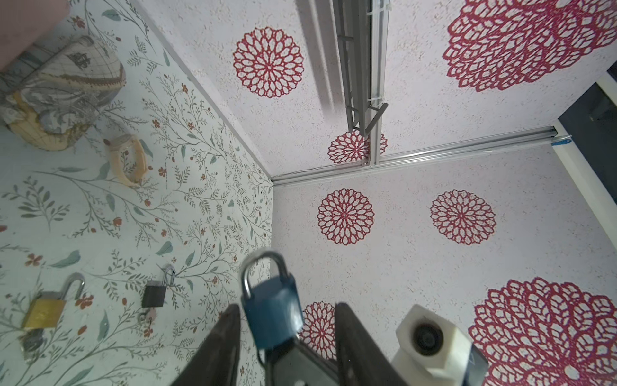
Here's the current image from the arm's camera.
Which edge of the image, left or right, should be trimmed inward to remove the brass padlock at (43,314) while keeping the small dark padlock at (153,299)?
Left
Would the small dark padlock at (153,299) need a longer hook than the blue padlock at (271,302) to pull it in to the camera?
Yes
When the small dark padlock at (153,299) is spotted after the brass padlock at (43,314) during a straight side-to-side glance across the photo, toward which side, left or right, is the glance moving?
Right
Which would a lidar pulse from the camera bounce back from sooner: the brass padlock at (43,314) or the blue padlock at (271,302)?
The blue padlock
If an ultrasonic sensor beside the lens pinged both, which echo would return last: the brass padlock at (43,314) or the small dark padlock at (153,299)?
The small dark padlock
